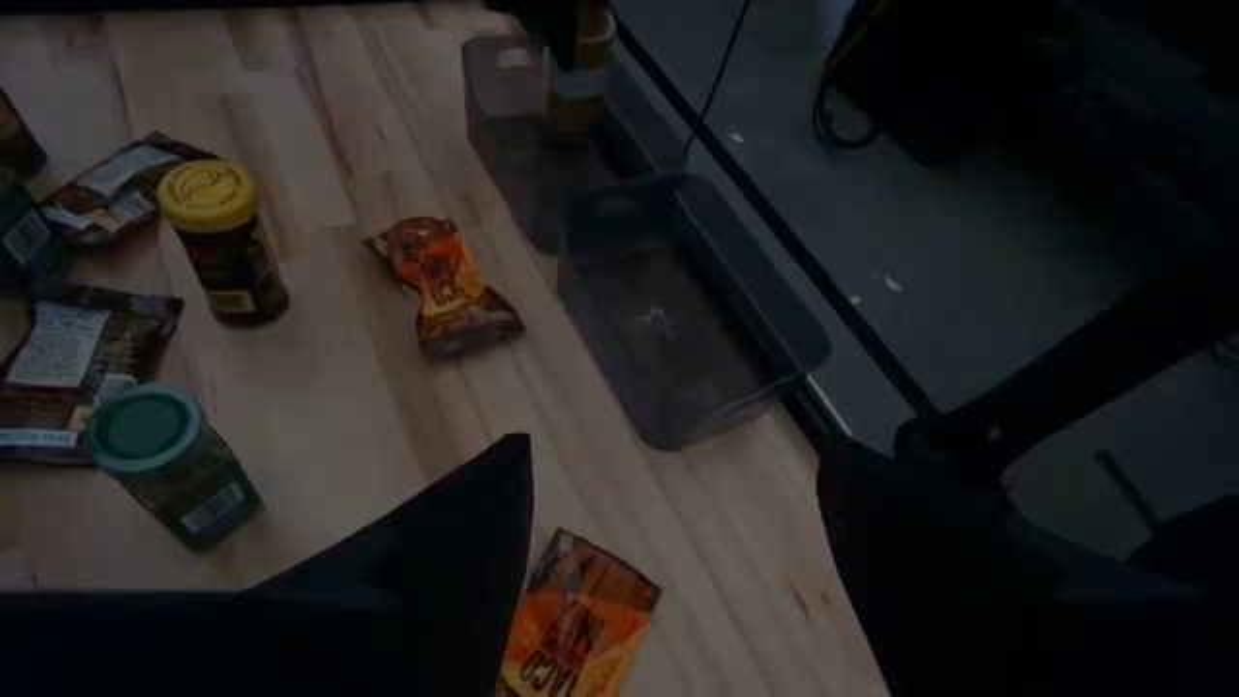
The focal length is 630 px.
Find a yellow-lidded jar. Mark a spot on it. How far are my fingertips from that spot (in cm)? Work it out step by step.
Where the fingertips would meet: pixel (685, 461), depth ≈ 10.9 cm
Yellow-lidded jar: pixel (208, 196), depth ≈ 35.4 cm
Forward = object depth - fingertip depth = 35.4 - 10.9 = 24.5 cm
Right of the fingertips ≈ -24.6 cm
Down from the fingertips ≈ -10.7 cm
Straight-line distance = √(forward² + right² + down²) = √(24.5² + (-24.6)² + (-10.7)²) = 36.3 cm
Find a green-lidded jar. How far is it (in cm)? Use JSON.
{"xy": [157, 446], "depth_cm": 27.5}
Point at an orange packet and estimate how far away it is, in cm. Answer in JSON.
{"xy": [467, 318], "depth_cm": 45.6}
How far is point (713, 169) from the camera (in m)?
2.04
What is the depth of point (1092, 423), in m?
1.81
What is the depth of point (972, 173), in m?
2.40
